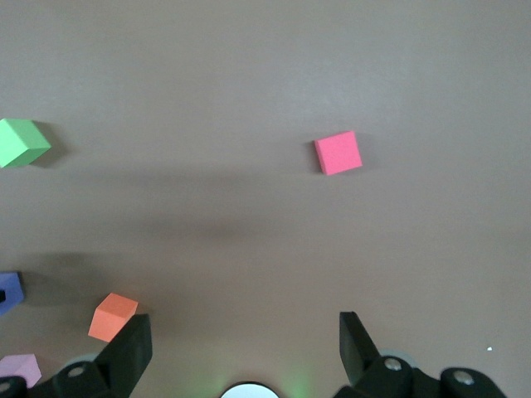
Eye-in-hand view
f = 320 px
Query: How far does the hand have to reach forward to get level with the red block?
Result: 37.9 cm
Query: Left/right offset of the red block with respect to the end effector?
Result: right: 13.2 cm
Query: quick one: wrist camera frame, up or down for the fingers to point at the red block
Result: up
